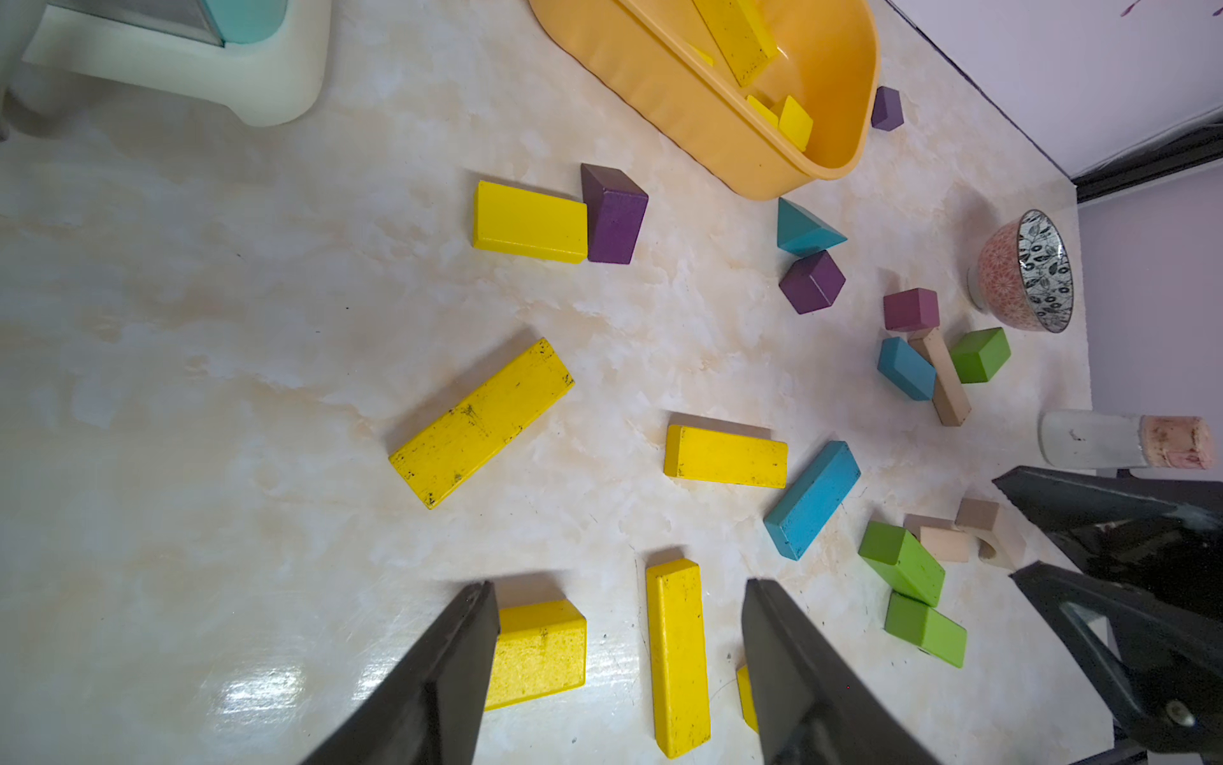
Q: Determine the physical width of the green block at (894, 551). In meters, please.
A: 0.036 m
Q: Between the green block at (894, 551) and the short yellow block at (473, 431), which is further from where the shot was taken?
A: The green block
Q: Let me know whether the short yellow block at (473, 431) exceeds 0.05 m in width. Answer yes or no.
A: No
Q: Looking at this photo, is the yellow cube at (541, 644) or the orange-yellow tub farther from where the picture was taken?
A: The orange-yellow tub
